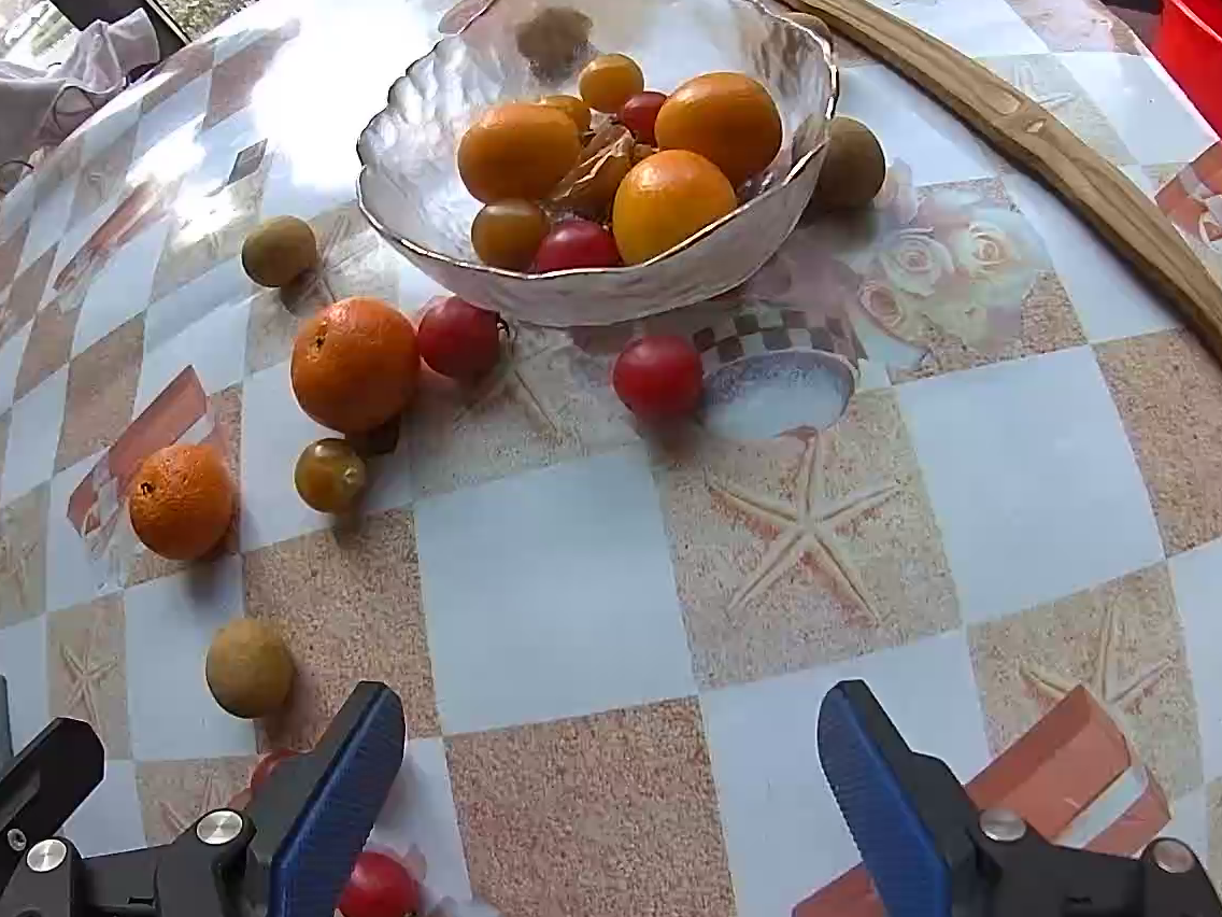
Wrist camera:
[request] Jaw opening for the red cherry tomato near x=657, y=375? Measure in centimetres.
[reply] ~2.1 cm
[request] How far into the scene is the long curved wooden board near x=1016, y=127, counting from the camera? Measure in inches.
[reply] ~6.1 in
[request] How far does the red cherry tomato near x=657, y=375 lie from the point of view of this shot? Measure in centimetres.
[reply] ~15.3 cm
